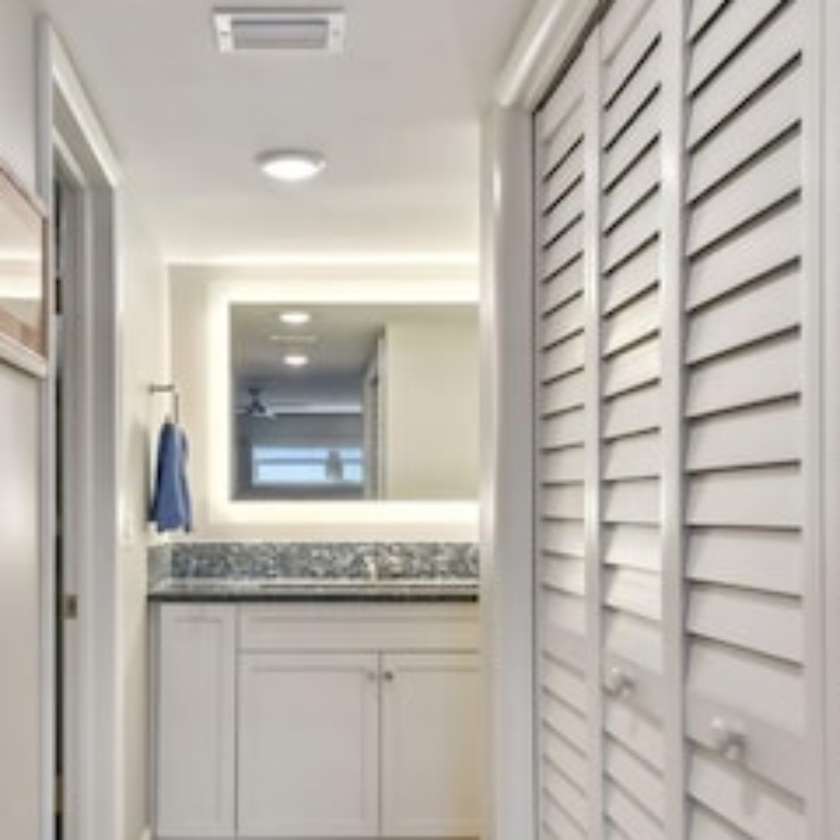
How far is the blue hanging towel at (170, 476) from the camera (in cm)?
375.0
